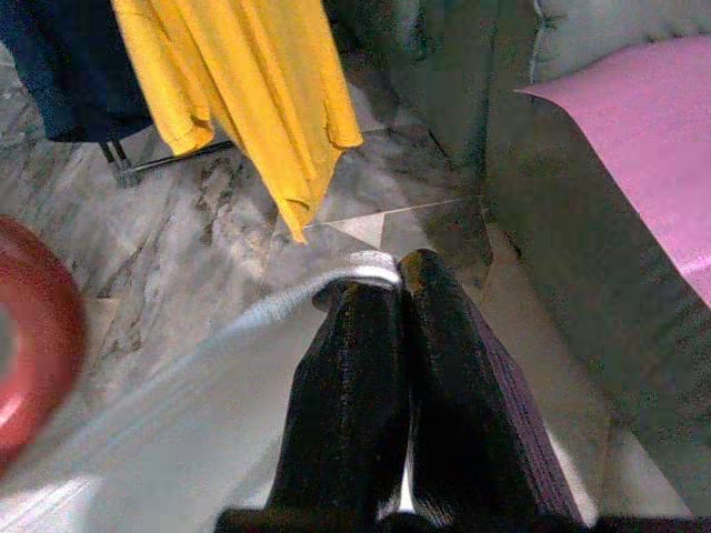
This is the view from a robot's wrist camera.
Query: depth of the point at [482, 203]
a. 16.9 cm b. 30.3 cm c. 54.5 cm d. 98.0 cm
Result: d
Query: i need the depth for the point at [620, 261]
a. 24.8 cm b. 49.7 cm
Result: b
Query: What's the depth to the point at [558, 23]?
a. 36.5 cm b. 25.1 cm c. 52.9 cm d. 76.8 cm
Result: c
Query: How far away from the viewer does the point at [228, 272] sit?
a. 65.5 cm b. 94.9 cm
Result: b
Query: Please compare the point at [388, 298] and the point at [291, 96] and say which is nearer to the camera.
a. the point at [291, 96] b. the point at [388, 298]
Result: b
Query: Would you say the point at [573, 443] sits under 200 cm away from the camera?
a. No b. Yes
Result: b
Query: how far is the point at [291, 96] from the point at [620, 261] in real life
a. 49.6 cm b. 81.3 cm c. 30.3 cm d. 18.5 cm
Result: a
